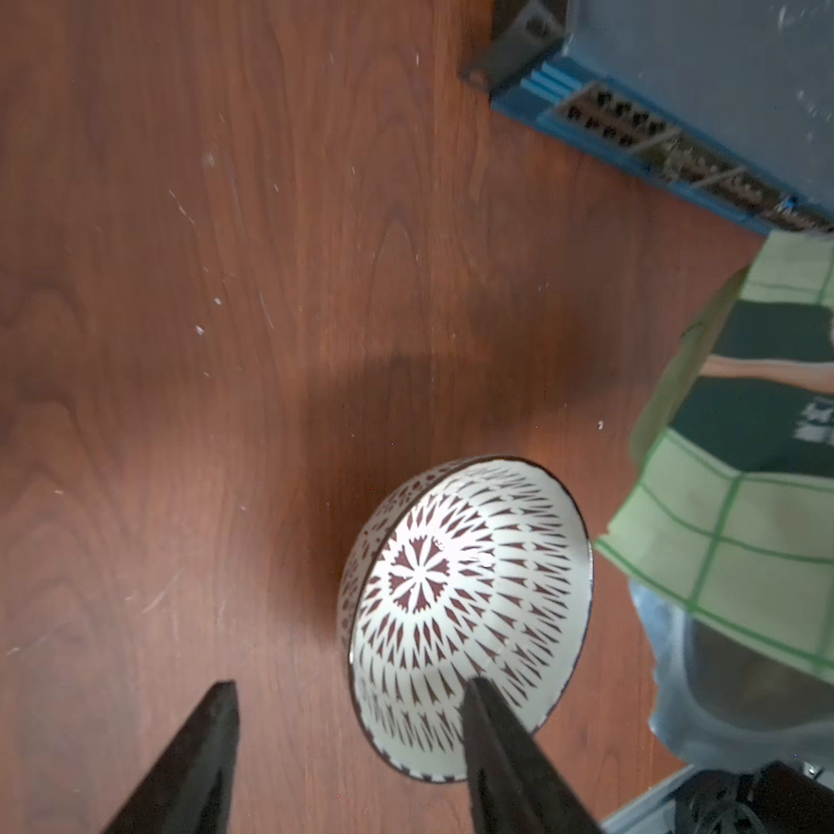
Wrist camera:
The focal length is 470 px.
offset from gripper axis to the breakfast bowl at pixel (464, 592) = right: 0.051 m, down: 0.073 m
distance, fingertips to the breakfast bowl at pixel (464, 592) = 0.133 m
